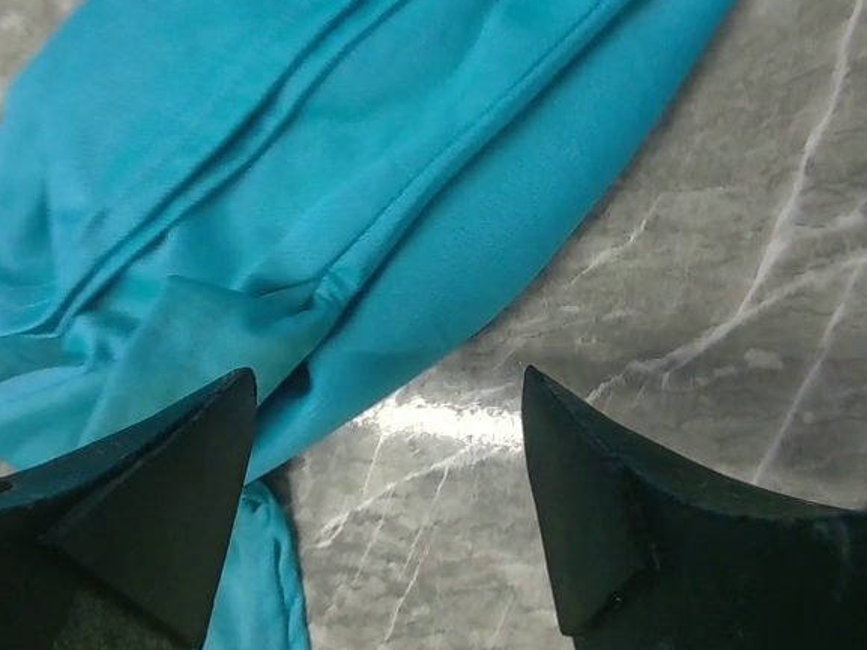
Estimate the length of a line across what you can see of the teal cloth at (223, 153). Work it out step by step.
Actual size ≈ 16.3 cm
Endpoints: (48, 42), (487, 320)
Size in the image = √((487 - 48)² + (320 - 42)²) = 520 px
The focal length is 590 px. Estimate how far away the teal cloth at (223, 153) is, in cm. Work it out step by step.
Distance = focal length · actual size / size in the image = 590 · 16.3 / 520 = 18.5 cm
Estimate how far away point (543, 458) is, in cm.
12.3
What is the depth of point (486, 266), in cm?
16.6
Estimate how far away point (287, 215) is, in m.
0.177
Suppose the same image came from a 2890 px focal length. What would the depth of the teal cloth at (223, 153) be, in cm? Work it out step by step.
Distance = focal length · actual size / size in the image = 2890 · 16.3 / 520 = 90.6 cm
